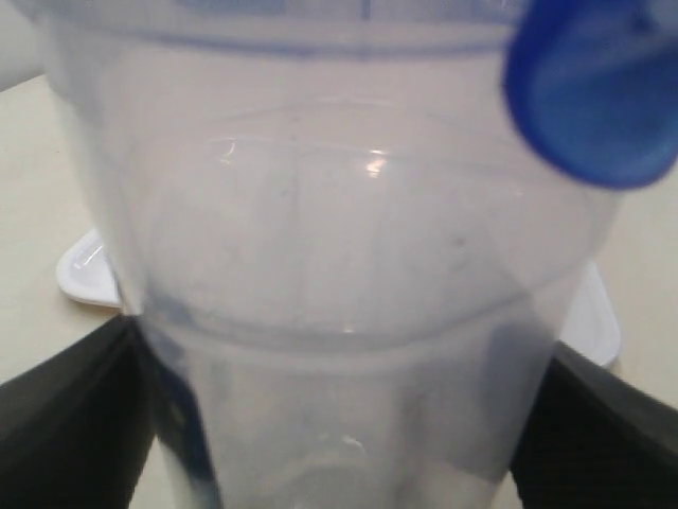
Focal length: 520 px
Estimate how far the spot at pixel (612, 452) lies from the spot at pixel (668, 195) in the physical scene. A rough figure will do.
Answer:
31 centimetres
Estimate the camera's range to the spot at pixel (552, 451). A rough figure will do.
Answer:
10 centimetres
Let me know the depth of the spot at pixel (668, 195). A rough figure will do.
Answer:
34 centimetres
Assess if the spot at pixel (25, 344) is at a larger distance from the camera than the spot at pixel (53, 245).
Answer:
no
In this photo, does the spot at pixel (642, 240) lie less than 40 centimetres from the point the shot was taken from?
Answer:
yes
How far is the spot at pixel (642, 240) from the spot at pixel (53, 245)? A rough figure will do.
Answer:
32 centimetres
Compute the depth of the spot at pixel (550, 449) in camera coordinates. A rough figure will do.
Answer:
10 centimetres
